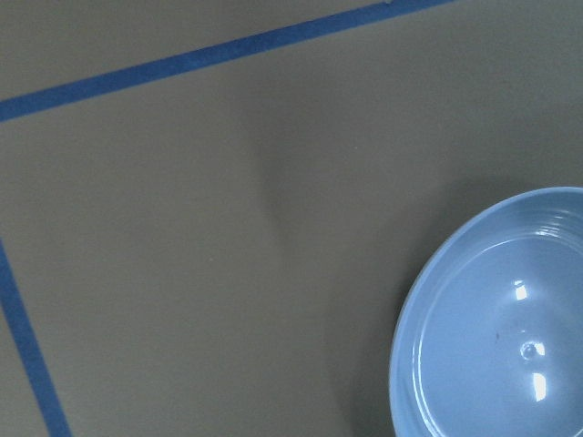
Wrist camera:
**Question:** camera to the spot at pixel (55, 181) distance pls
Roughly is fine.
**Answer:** ~0.21m

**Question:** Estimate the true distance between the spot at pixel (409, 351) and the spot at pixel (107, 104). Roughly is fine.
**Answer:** ~0.20m

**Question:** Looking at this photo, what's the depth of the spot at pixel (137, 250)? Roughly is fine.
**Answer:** ~0.22m

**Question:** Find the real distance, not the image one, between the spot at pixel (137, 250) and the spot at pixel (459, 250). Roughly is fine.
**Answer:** ~0.17m

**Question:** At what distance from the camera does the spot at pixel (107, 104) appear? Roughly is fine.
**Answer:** ~0.21m

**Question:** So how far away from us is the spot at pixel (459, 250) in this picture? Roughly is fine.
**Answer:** ~0.23m

